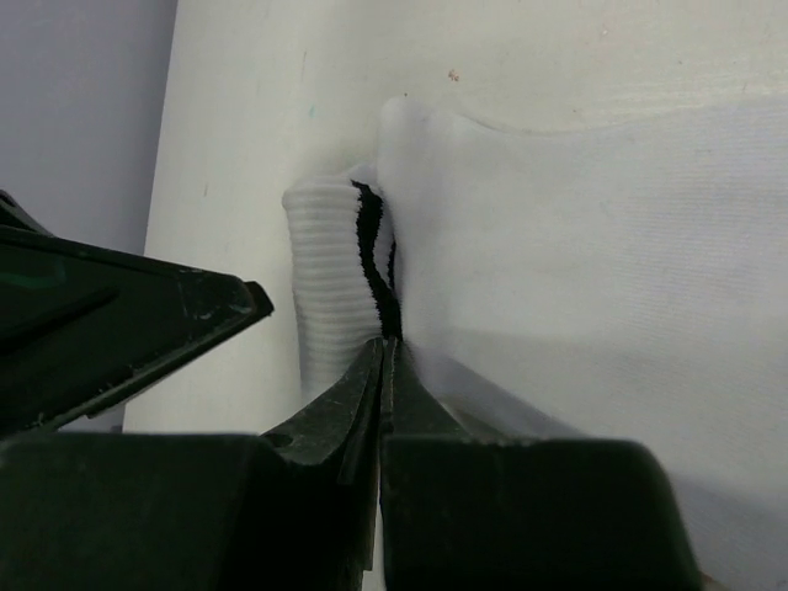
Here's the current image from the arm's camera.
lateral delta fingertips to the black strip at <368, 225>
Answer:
The lateral offset of the black strip at <368, 225> from the gripper fingertips is 0.6 centimeters left.
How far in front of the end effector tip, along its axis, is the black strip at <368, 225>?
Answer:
The fingertips would come level with the black strip at <368, 225> after a forward move of 3.0 centimeters.
